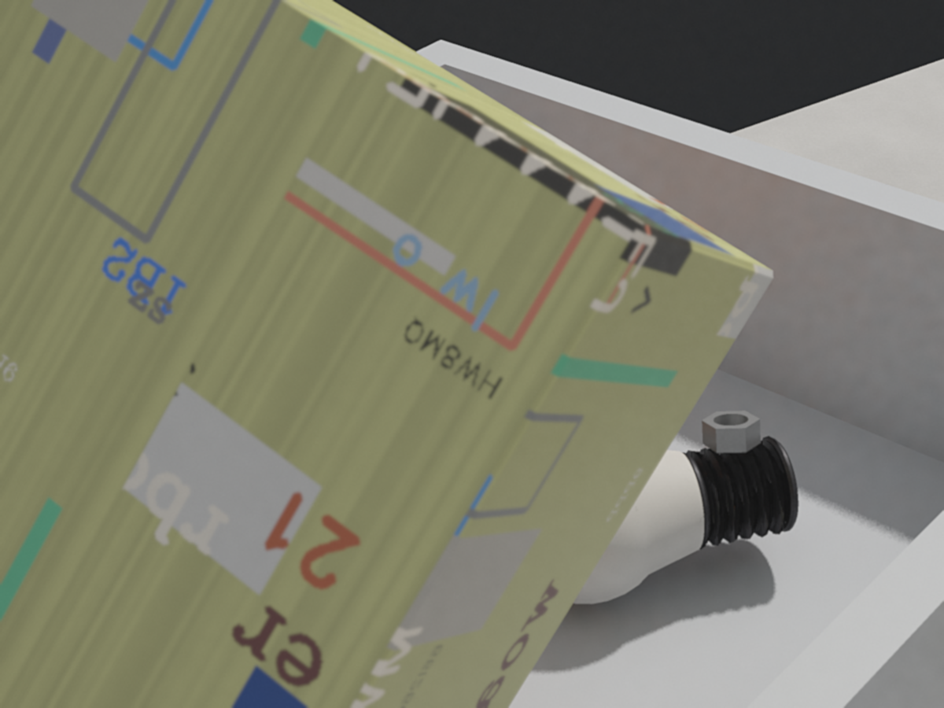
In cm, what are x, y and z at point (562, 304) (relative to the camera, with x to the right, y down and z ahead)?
(1.0, -0.6, 20.1)

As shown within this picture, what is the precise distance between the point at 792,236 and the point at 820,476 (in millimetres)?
68

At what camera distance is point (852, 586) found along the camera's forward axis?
0.46m

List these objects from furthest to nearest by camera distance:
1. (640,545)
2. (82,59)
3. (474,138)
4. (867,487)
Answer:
(867,487), (640,545), (82,59), (474,138)

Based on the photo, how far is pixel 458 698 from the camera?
0.24 meters

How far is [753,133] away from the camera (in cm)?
69.1

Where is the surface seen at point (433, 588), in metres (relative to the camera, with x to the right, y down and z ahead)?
(-0.004, 0.027, 0.206)

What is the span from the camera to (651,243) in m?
0.20

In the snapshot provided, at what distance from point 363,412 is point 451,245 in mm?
22

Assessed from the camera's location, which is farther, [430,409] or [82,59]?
[82,59]

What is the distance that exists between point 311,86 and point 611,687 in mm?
254

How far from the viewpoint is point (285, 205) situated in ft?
0.71

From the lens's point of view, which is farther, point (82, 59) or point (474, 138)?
point (82, 59)

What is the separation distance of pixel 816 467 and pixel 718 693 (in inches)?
3.83

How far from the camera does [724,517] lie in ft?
1.49

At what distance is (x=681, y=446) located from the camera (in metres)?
0.52

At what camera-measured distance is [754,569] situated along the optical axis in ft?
1.54

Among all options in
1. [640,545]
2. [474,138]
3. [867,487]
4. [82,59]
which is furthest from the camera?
[867,487]

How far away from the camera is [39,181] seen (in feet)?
0.75

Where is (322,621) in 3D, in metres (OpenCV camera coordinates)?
(-0.018, 0.032, 0.211)

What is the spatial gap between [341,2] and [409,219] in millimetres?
667

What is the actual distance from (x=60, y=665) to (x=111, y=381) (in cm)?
3.6

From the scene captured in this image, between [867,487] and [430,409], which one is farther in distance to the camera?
[867,487]
